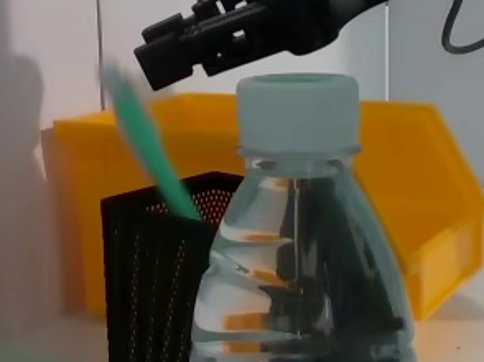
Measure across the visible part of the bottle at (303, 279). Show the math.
Real span ≈ 5.0 cm
Edges: (203, 279), (400, 279)
Apparent span = 400 - 203 = 197 px
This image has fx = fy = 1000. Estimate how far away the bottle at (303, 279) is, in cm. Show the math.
Distance = focal length × real span / apparent span = 1000 × 5.0 / 197 = 25.4 cm
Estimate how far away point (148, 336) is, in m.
0.418
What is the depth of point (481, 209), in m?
0.592
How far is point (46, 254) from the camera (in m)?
0.597
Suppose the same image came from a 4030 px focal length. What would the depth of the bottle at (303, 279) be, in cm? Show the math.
Distance = focal length × real span / apparent span = 4030 × 5.0 / 197 = 102.3 cm
